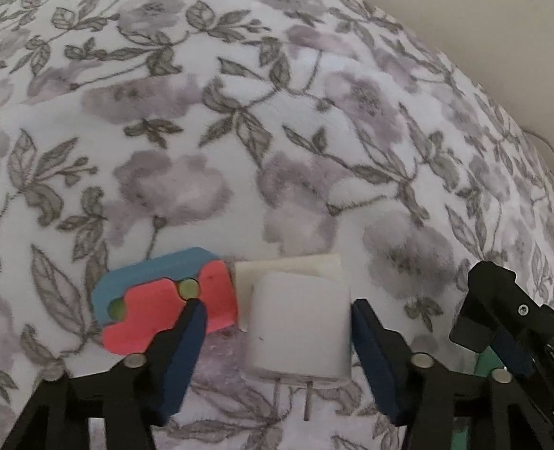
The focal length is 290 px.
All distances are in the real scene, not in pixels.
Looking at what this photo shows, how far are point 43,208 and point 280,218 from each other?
0.486ft

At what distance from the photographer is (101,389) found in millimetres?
58

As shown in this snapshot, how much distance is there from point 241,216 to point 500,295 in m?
0.155

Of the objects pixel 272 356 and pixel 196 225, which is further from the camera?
pixel 196 225

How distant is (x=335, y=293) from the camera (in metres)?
0.114

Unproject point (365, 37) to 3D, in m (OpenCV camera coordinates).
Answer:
(0.090, -0.190, 0.241)

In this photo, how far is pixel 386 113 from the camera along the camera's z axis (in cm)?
21.2

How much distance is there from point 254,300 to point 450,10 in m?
0.399

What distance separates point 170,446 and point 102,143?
186 millimetres

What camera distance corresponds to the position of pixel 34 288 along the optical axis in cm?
12.1

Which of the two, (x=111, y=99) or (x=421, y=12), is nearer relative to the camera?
(x=111, y=99)

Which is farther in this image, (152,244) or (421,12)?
(421,12)

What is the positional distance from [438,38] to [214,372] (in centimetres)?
43.6

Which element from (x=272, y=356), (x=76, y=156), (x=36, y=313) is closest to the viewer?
(x=272, y=356)

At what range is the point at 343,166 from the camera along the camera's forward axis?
0.188 m

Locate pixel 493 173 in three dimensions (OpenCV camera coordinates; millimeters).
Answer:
(226, -55, 238)

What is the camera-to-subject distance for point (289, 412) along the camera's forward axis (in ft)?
0.463

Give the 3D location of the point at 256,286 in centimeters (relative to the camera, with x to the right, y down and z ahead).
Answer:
(-0.8, 2.5, 11.6)

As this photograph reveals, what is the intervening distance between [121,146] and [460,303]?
0.867ft

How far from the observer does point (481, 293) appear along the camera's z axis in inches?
4.95

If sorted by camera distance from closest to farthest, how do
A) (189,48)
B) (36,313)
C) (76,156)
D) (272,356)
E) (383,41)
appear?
1. (272,356)
2. (36,313)
3. (76,156)
4. (189,48)
5. (383,41)

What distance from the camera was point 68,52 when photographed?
163 millimetres

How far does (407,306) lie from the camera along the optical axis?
177 millimetres
